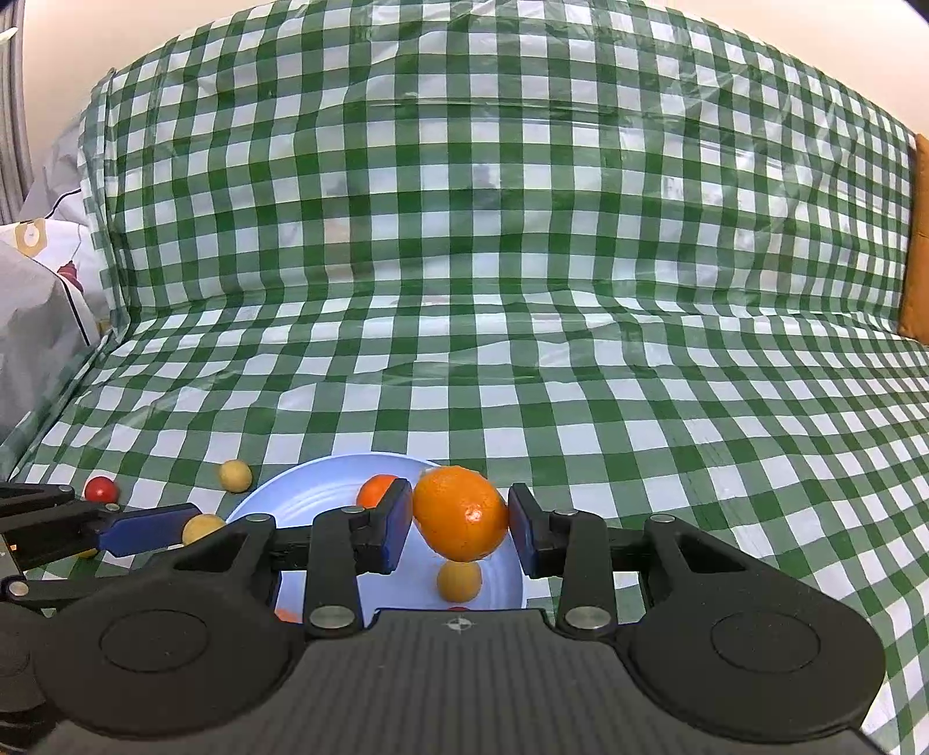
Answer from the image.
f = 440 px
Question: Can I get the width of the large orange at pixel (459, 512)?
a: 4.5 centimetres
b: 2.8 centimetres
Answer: b

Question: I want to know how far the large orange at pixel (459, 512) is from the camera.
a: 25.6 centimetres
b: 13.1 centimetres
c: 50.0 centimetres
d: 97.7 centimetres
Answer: b

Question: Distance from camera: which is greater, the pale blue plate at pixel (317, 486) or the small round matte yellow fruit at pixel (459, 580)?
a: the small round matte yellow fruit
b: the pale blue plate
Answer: b

